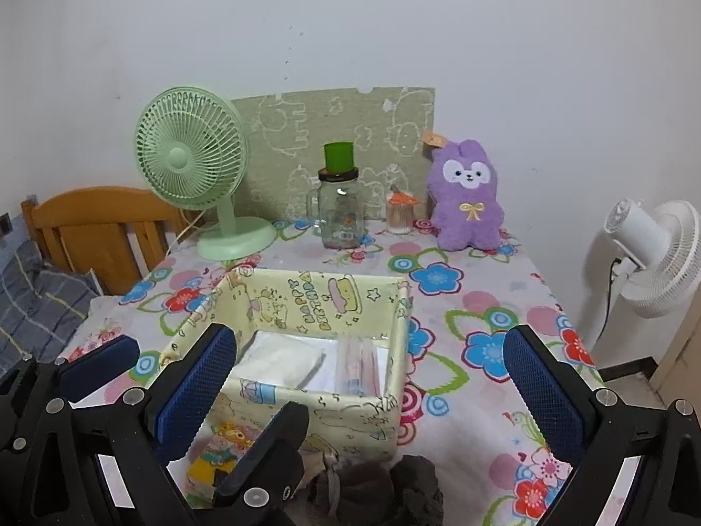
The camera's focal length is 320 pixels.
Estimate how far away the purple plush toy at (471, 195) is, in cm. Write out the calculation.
True size ≈ 11.9 cm
Edge pixels: (433, 199), (496, 193)
Apparent size = √((496 − 433)² + (199 − 193)²) = 63 px
Distance from the camera = focal length × true size / apparent size = 320 × 11.9 / 63 = 60.4 cm
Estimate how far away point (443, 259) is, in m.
0.55
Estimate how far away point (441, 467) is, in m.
0.22
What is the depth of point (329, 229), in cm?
58.0
